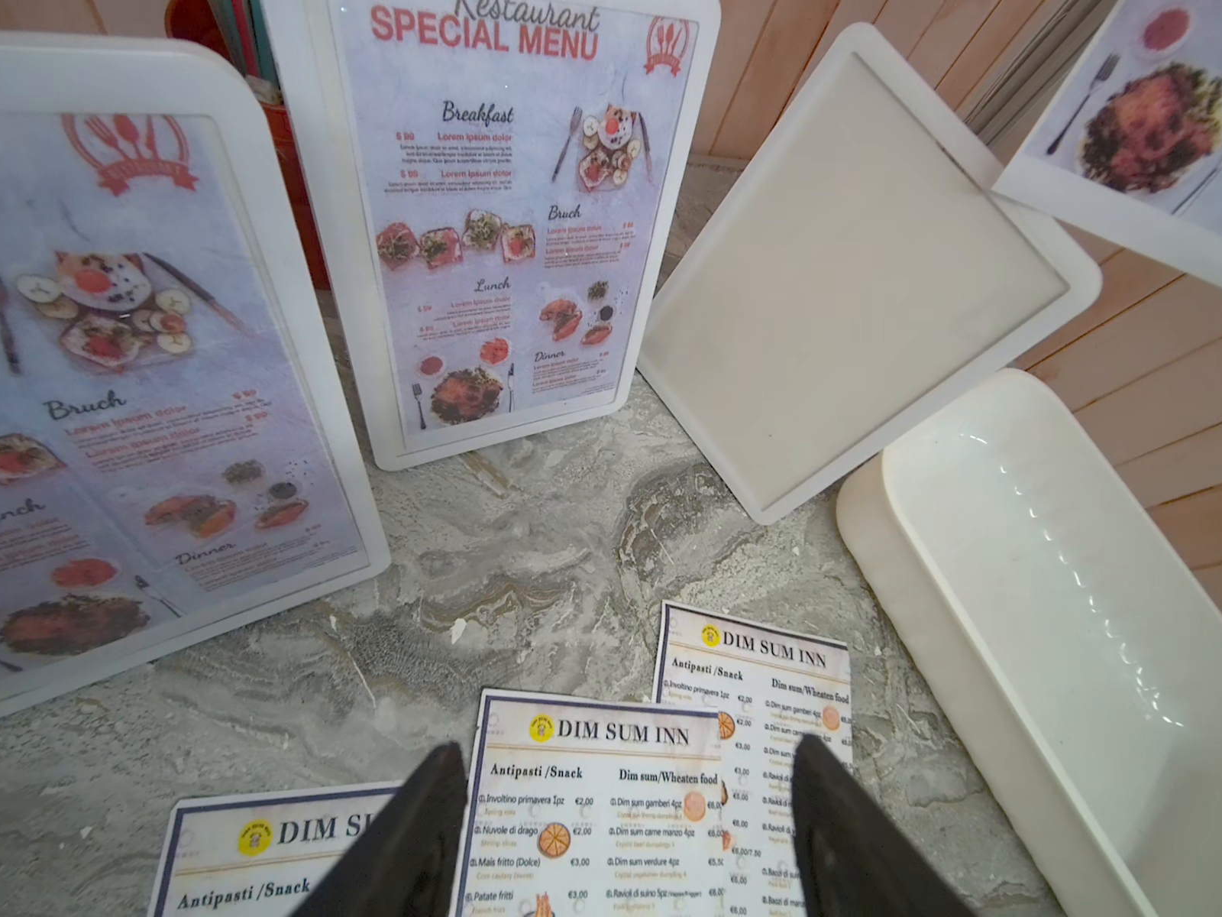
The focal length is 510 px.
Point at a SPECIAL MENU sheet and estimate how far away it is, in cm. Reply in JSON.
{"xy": [515, 106], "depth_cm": 19.8}
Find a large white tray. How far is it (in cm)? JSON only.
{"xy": [1131, 733], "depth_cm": 40.5}
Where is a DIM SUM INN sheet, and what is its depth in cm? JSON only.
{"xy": [591, 832], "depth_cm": 26.4}
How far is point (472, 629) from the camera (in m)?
0.284
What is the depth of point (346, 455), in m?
0.208
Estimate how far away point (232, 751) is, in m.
0.232
